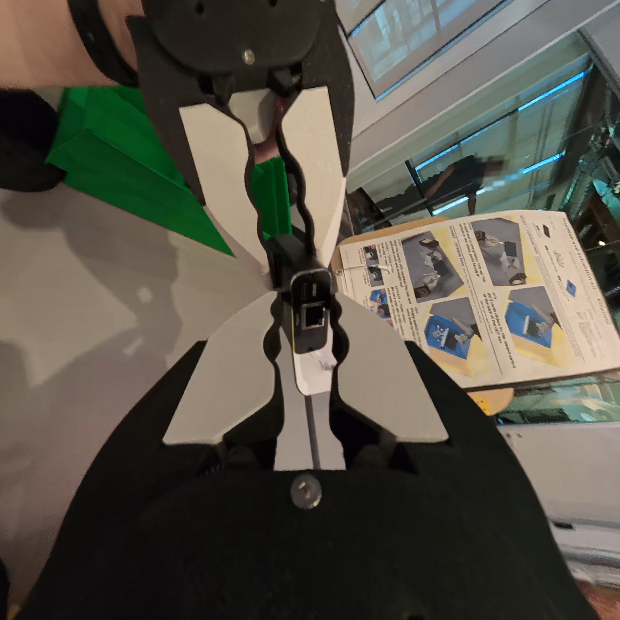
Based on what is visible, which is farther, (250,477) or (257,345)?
(257,345)

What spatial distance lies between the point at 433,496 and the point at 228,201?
135mm

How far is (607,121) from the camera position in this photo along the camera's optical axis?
107.89 inches

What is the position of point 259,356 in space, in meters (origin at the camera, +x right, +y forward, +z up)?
(-0.017, 0.088, -0.016)

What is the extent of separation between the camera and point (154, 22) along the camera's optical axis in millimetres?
102

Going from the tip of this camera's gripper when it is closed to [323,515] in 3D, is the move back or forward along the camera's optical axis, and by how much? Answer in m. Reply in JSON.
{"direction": "back", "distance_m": 0.098}

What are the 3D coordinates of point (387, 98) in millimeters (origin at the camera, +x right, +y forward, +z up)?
(853, 2883, 2346)

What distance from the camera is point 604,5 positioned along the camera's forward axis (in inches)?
80.86

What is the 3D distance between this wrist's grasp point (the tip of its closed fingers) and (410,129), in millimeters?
3557

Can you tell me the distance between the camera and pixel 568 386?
297.6cm

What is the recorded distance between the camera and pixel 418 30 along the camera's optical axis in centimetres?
239.4

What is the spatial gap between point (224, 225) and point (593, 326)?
0.575 metres

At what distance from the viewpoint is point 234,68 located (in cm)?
11.2

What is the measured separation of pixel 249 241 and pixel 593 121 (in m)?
5.642

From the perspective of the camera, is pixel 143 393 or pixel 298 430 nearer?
pixel 143 393

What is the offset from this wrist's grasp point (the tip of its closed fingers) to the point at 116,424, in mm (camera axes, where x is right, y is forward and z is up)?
(-199, 123, -125)

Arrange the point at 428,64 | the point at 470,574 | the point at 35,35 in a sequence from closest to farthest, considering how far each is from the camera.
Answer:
the point at 470,574 → the point at 35,35 → the point at 428,64

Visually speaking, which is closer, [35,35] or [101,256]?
[35,35]

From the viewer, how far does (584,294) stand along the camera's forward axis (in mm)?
433

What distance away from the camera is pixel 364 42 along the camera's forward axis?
2411 mm

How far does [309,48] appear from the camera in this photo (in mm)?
116

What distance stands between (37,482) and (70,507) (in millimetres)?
265

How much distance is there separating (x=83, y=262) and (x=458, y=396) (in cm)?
36.6

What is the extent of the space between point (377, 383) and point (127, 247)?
14.41 inches

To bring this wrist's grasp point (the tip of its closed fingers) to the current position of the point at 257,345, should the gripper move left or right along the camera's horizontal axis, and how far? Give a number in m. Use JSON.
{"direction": "left", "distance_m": 0.017}

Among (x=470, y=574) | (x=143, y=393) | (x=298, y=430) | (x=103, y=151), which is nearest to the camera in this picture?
(x=470, y=574)

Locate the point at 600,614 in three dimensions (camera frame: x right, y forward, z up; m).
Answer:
(1.910, 1.709, -1.999)
